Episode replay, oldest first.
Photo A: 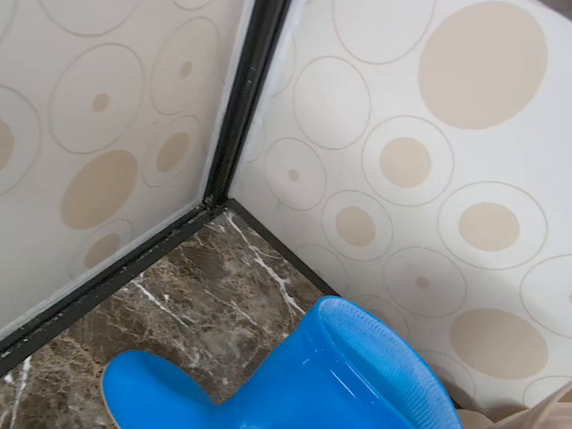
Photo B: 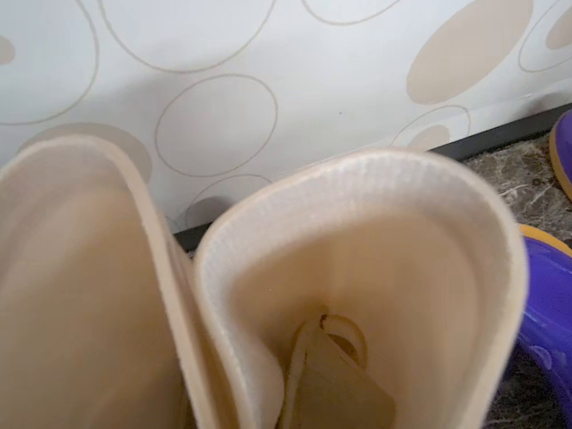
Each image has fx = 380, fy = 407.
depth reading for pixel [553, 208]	410 millimetres
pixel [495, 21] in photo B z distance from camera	343 millimetres
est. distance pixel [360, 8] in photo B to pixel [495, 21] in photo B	134 millimetres
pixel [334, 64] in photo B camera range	311 millimetres
